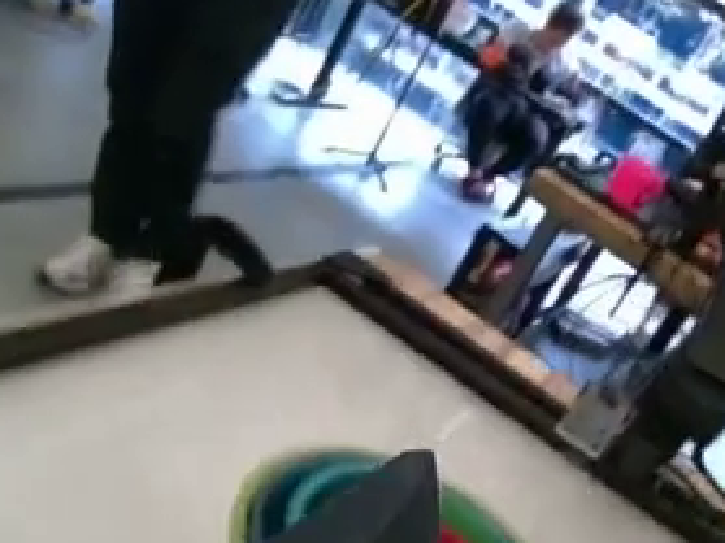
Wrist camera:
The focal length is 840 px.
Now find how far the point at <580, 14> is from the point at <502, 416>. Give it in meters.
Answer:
3.762 m
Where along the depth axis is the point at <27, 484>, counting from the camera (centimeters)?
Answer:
48.9 cm
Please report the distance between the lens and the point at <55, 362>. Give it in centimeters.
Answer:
59.8 cm
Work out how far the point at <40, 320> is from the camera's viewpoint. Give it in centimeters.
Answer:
59.2 cm
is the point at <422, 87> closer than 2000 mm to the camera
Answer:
No
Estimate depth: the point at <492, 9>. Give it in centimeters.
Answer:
430.8 cm
